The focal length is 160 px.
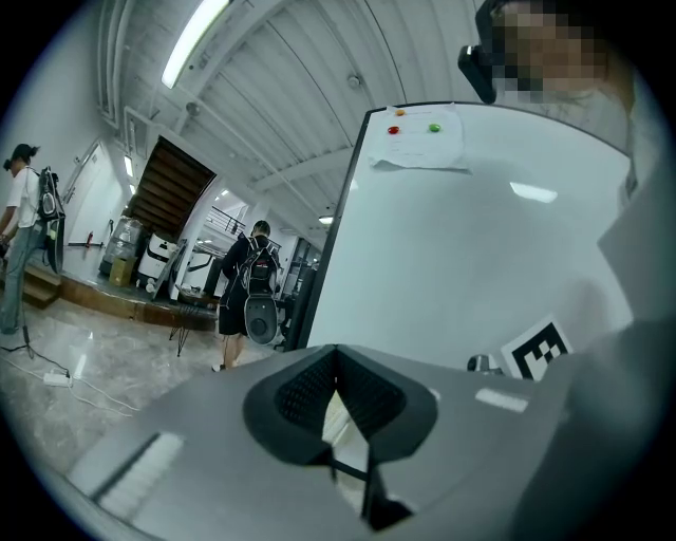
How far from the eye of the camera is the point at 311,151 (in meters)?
1.73

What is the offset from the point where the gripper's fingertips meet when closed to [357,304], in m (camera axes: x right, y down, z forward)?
(0.021, -0.003, 0.112)

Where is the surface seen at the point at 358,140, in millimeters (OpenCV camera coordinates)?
(54, -329, 339)

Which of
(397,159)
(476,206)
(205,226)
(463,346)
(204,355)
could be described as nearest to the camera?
(463,346)

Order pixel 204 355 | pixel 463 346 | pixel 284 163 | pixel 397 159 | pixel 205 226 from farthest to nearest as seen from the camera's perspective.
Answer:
1. pixel 205 226
2. pixel 284 163
3. pixel 204 355
4. pixel 397 159
5. pixel 463 346

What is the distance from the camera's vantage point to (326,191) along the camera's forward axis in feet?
8.08

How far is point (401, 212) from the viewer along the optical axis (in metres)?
0.23

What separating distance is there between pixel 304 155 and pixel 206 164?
162.4cm

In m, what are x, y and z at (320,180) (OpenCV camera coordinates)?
(-0.256, -1.354, 2.228)

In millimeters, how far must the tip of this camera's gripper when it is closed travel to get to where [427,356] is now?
122

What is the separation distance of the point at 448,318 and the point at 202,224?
9.939ft

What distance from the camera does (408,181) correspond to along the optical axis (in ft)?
0.80

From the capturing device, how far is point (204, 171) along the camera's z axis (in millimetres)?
2033

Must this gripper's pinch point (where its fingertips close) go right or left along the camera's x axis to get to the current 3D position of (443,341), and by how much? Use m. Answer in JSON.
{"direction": "right", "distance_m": 0.116}

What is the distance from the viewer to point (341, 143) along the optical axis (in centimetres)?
152.7

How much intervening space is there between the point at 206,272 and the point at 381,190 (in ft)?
10.56

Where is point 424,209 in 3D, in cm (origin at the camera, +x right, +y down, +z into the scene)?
(13.2, -9.1, 21.7)

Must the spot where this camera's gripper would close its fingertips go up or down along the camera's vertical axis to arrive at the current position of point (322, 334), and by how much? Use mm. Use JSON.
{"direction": "down", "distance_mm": 46}

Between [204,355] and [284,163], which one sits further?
[284,163]

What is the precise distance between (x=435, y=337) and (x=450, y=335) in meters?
0.02

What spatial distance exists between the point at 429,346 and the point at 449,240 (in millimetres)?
139

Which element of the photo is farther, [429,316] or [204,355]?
[204,355]

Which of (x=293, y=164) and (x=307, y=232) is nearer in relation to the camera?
(x=293, y=164)

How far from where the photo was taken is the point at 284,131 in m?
1.47

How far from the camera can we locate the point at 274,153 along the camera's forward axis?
5.997 ft

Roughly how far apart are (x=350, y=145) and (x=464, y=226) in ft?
6.24

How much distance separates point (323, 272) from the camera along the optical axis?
26.6cm
